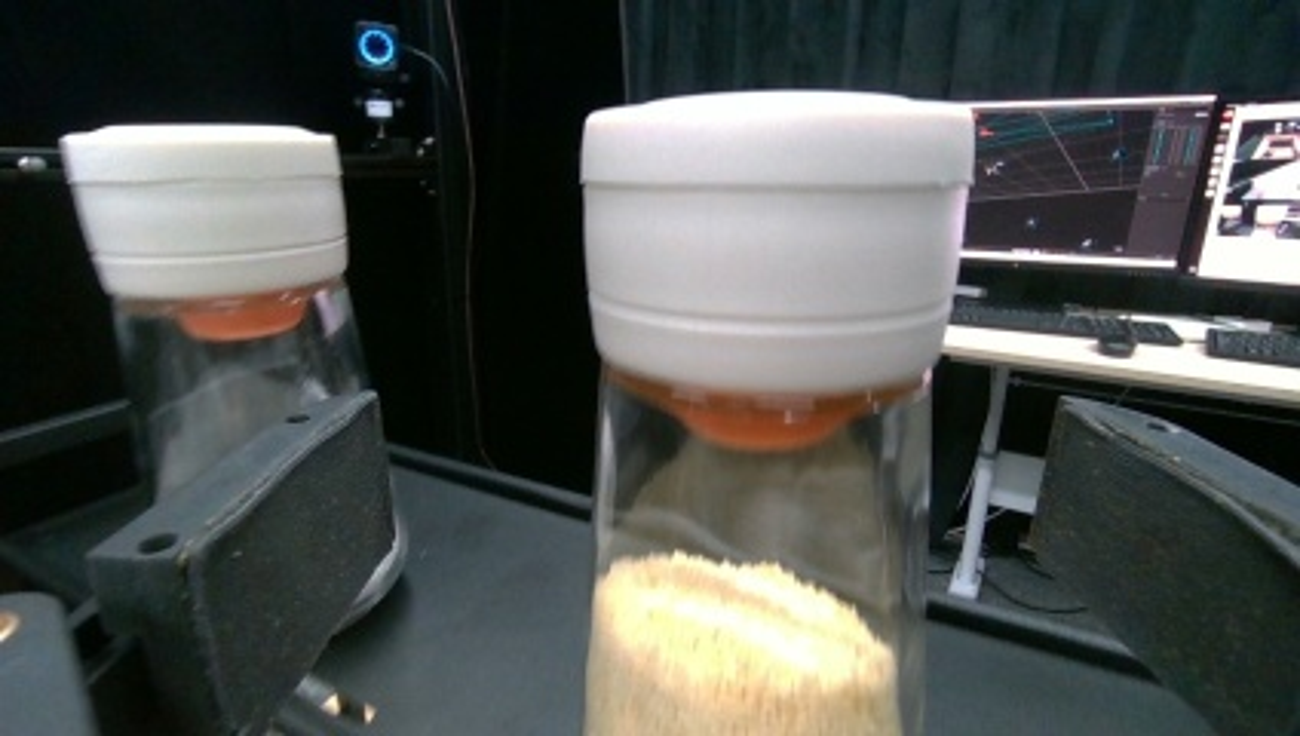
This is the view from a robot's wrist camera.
How big is the white lid at x=774, y=200 along its longest side in mm?
Answer:
47 mm
Before I pick it up, is the white lid at x=774, y=200 wider than 20 mm? Return a boolean.
Answer:
true
